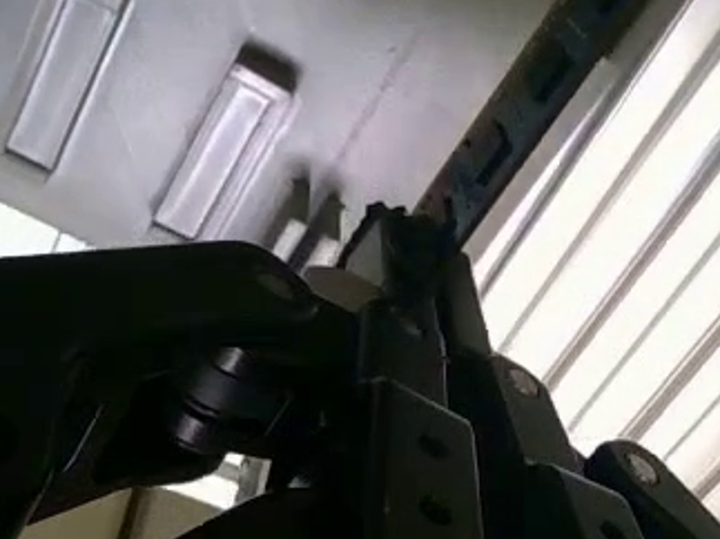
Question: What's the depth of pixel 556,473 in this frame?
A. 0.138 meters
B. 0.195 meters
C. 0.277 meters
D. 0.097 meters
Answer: D.

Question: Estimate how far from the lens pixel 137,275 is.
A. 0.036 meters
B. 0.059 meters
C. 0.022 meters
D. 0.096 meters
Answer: D.

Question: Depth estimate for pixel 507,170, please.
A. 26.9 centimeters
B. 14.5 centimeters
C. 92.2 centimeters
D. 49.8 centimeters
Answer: B.

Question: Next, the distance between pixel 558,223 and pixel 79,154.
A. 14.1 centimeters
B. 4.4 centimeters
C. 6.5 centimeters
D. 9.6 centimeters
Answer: A.

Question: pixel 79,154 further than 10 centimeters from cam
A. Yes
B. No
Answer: A.

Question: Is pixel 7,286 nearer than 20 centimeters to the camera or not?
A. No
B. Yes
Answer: B.

